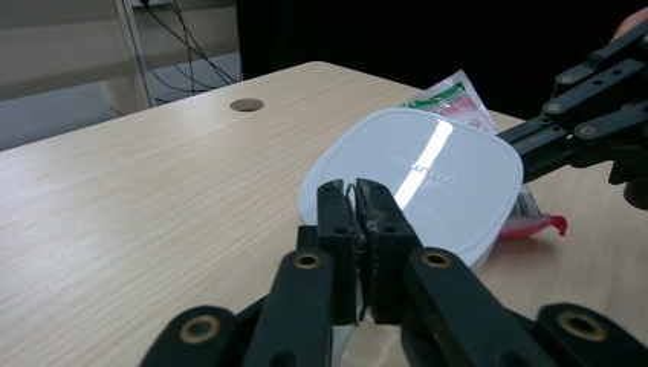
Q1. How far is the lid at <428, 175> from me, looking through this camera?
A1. about 134mm

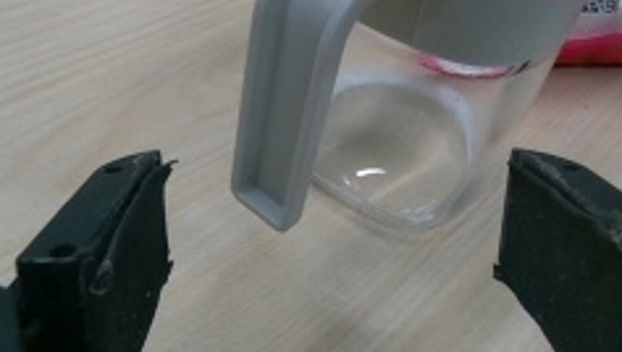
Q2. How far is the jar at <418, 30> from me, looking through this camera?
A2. about 137mm

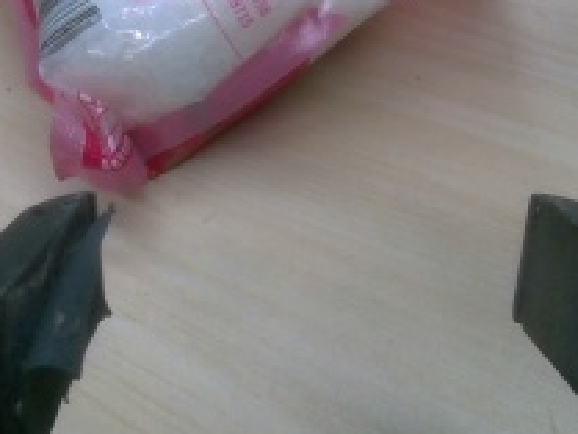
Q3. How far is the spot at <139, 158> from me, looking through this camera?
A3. about 159mm

